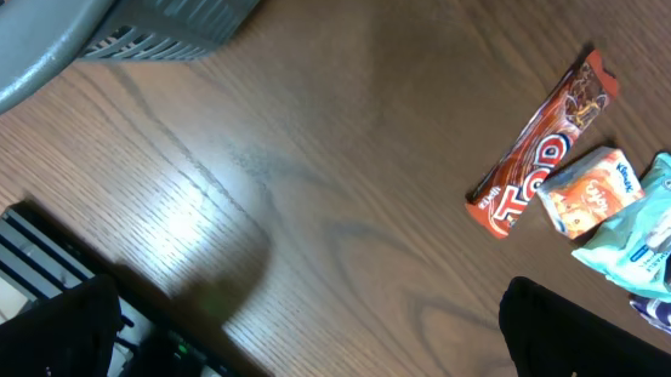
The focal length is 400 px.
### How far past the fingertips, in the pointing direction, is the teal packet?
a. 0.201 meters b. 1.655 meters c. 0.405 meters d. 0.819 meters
a. 0.201 meters

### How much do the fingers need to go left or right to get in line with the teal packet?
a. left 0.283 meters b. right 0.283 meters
b. right 0.283 meters

